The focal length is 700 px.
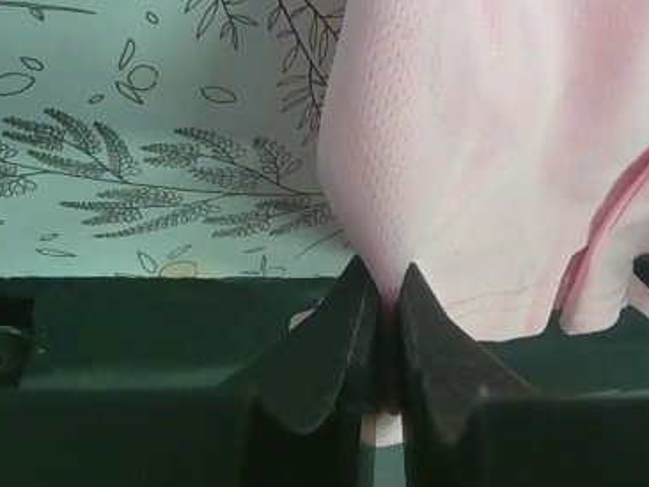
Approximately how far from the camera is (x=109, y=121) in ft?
0.47

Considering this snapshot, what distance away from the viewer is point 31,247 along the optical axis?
16.5 cm

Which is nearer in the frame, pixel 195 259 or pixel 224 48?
pixel 224 48

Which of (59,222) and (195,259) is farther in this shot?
(195,259)

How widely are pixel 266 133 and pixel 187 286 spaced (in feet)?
0.19

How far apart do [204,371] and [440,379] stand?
17.0 centimetres

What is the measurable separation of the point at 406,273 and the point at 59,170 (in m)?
0.08

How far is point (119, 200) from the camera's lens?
163 millimetres

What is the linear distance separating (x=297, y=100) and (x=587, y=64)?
0.264ft

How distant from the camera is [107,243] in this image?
17.3cm

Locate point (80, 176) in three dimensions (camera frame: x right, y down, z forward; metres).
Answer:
(-0.052, -0.015, 0.153)

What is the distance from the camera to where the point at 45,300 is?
183 millimetres

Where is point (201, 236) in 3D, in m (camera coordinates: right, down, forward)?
(-0.031, -0.002, 0.183)

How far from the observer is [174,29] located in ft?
0.43

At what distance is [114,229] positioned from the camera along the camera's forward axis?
170 millimetres

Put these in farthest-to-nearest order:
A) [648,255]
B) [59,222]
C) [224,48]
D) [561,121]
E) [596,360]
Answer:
1. [596,360]
2. [648,255]
3. [561,121]
4. [59,222]
5. [224,48]

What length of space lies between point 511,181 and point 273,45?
3.54 inches

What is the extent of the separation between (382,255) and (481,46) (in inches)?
2.12

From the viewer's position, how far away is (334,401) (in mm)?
77

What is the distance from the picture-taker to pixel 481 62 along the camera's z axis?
0.16 meters

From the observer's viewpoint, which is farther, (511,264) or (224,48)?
(511,264)

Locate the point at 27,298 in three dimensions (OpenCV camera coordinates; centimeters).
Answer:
(-7.3, 1.3, 18.0)

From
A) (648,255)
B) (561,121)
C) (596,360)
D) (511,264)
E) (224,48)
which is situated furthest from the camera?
(596,360)
